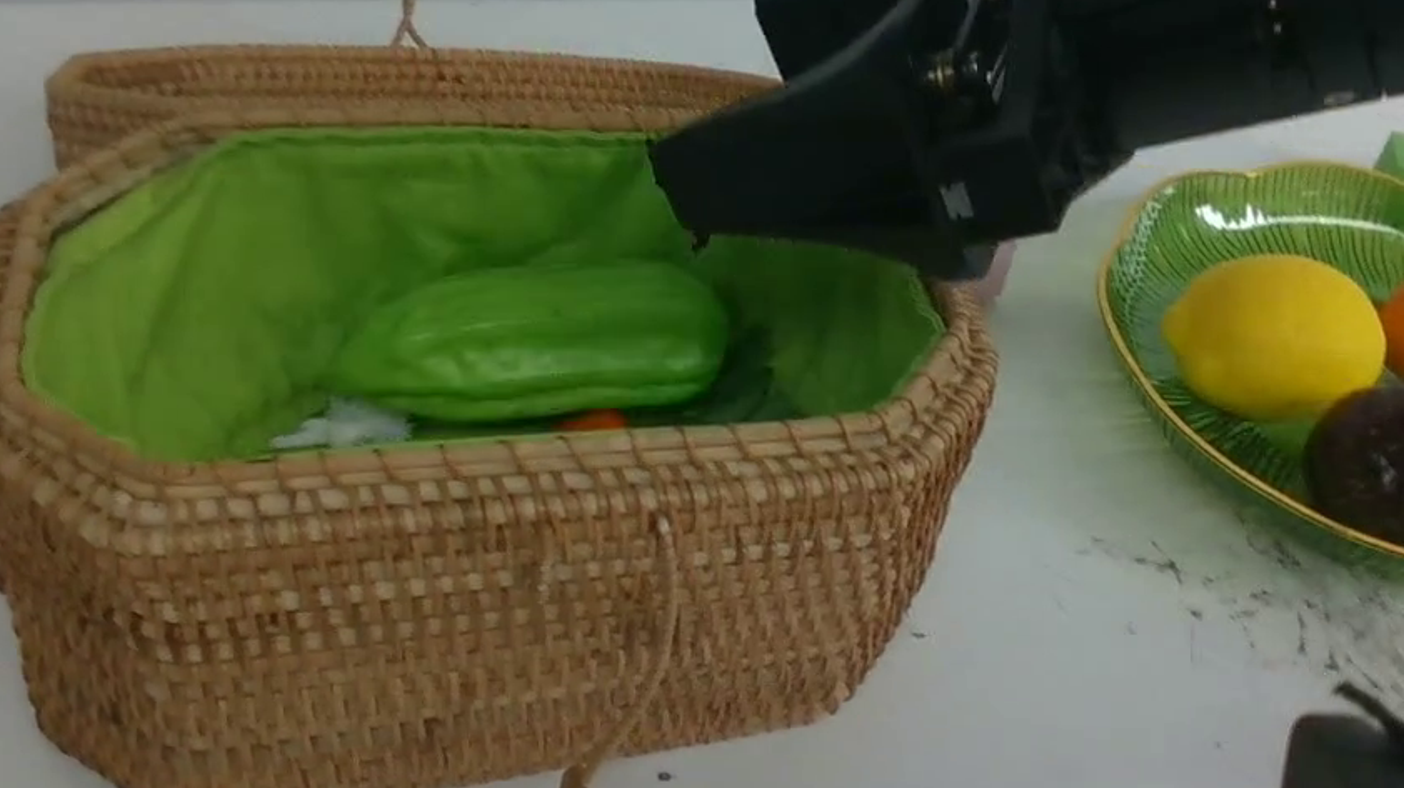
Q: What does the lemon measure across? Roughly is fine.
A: Close to 8 centimetres.
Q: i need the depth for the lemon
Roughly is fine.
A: Its depth is about 56 centimetres.
